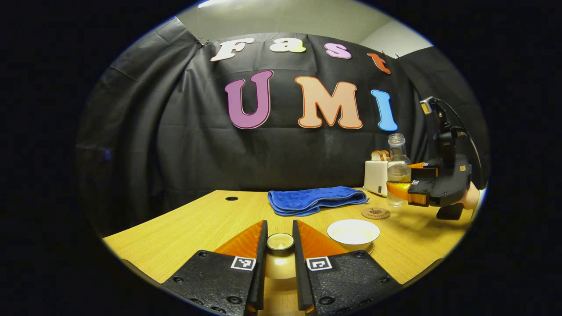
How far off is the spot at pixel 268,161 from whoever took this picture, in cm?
66.4

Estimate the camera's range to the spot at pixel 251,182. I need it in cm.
67.8

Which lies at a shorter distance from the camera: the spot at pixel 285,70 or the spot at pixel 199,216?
spot at pixel 199,216

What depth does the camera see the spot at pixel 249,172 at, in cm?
67.3

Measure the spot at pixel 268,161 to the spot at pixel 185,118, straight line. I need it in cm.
52.6

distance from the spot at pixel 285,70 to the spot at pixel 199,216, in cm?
86.3

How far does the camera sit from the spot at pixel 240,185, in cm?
68.1

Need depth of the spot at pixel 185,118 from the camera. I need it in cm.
60.9

